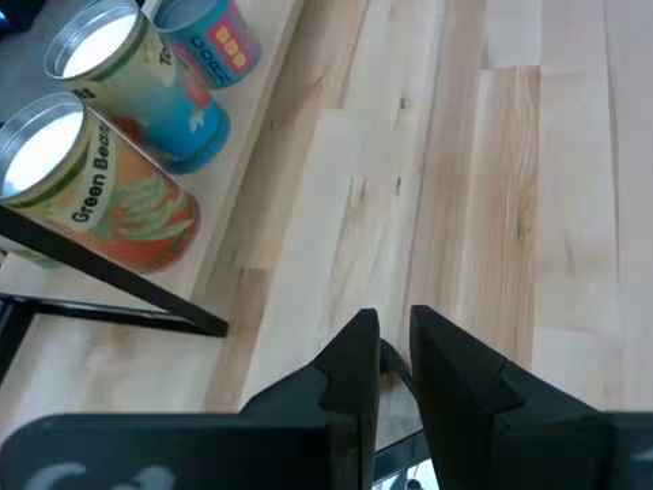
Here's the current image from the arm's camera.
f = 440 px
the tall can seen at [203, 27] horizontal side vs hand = Left.
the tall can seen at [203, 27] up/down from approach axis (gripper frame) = 9.8 cm up.
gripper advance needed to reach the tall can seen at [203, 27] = 25.8 cm.
